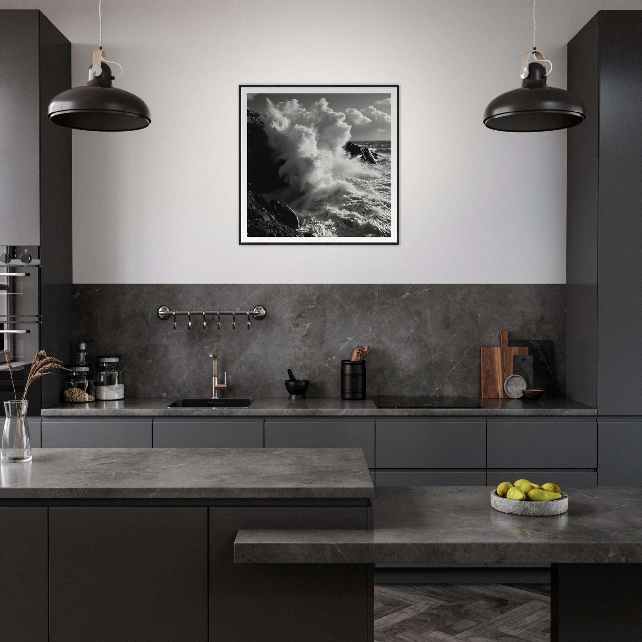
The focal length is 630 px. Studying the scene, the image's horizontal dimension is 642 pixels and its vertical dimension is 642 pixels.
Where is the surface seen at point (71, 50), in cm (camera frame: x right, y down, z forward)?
(-177, -192, 448)

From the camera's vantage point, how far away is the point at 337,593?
204 centimetres

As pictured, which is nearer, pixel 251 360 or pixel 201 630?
pixel 201 630

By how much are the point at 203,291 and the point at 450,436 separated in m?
1.97

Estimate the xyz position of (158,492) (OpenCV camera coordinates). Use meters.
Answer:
(-0.52, 0.55, 2.01)

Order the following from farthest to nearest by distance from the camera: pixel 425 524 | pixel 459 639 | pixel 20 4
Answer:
pixel 20 4, pixel 459 639, pixel 425 524

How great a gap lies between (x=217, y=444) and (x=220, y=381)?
0.74 meters

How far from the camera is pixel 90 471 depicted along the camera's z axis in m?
2.22

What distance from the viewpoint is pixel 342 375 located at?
4285mm

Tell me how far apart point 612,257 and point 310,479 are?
2.71 m

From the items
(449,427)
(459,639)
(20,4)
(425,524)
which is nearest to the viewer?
(425,524)

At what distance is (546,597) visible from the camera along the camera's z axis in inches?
144

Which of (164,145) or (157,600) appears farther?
(164,145)

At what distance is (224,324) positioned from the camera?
4492 millimetres

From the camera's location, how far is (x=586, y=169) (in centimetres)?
409

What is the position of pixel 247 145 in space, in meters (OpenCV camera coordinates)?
(-0.52, -1.24, 4.45)

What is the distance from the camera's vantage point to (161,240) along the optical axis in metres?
4.48

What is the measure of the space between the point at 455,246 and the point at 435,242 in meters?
0.14

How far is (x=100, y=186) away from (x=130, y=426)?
5.81 feet

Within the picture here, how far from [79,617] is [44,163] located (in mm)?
2889

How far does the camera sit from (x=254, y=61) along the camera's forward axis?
14.6 ft

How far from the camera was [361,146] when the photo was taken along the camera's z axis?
4.46m

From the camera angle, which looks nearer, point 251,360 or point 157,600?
point 157,600
